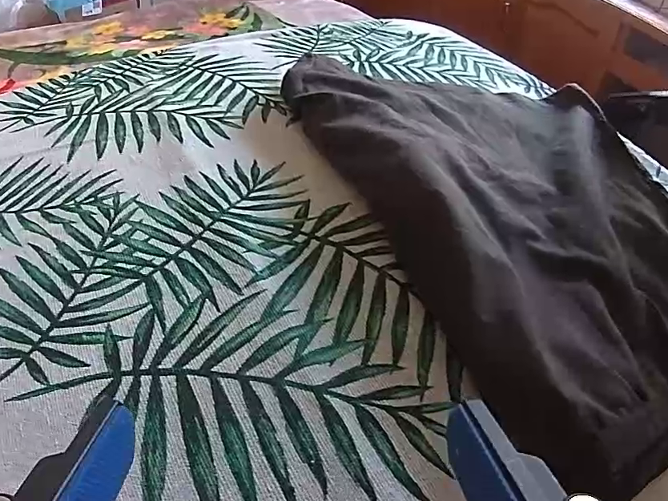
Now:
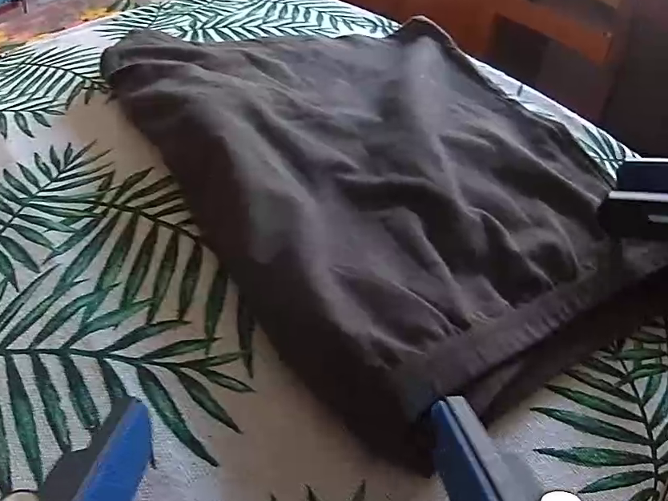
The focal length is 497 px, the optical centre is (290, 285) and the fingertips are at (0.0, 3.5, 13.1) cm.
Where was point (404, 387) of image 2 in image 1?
[611, 452]
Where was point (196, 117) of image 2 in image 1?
[410, 165]
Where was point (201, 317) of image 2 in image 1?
[414, 364]
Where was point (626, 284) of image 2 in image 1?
out of view
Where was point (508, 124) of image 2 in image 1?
[655, 208]
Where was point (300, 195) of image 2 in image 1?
[507, 260]
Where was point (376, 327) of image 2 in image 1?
[586, 394]
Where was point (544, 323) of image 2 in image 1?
out of view
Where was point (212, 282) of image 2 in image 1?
[421, 331]
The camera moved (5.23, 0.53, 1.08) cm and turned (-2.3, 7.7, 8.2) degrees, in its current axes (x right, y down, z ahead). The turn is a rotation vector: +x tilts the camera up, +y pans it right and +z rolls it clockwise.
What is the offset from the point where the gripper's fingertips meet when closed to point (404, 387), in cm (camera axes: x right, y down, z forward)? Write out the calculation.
Match in image 1: (611, 452)
Lens distortion: too large to triangulate
Depth by eye ~ 12.6 cm
Right of the camera = (x - centre x) * depth / focal length = (404 - 290) * 12.6 / 497 = 2.9 cm
Down from the camera = (y - centre y) * depth / focal length = (387 - 285) * 12.6 / 497 = 2.6 cm
From the fingertips = (right, down, depth) - fingertips = (2.9, 2.6, 12.6) - (0.0, 3.5, 13.1) = (2.9, -0.9, -0.5) cm
If I closed now, would that point be between the fingertips? maybe
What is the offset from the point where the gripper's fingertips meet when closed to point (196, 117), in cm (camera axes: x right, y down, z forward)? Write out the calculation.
Match in image 1: (410, 165)
Lens distortion: small
Corrected for the turn = (410, 165) rotated by (2.3, -7.7, -8.2) degrees = (323, 135)
Shift in x = 323 - 196 = 127 px
Pixels from centre = 323 - 290 = 33 px
Depth = (focal length * move right - pixels from centre * move ahead) / shift = (497 * 5.23 - 33 * 1.08) / 127 = (2599.31 - 35.64) / 127 = 2563.67 / 127 = 20.2 cm
Right of the camera ~ -4.0 cm
Down from the camera ~ -7.2 cm
From the fingertips = (right, down, depth) - fingertips = (-4.0, -7.2, 20.2) - (0.0, 3.5, 13.1) = (-4.0, -10.7, 7.1) cm
If I closed now, would that point be between the fingertips? no
